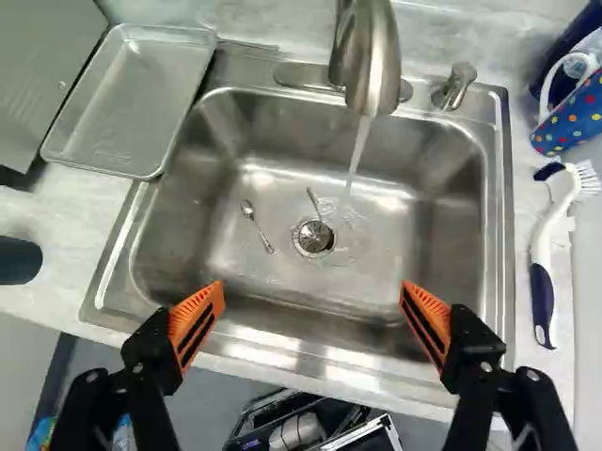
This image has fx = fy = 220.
- What is the distance between the shallow metal tray seen at (136,99) and the faucet seen at (373,66), measured point to point? Report lengths in cm.
- About 45.9 centimetres.
- What is the distance between the sink seen at (198,235) and the spoon seen at (314,199), measured point to point? Report lengths in cm.
- About 29.3 centimetres.
- What is the distance between the point at (388,224) and the white-and-dark brush seen at (542,254), measured point to point? Report lengths in cm.
- About 29.6 centimetres.
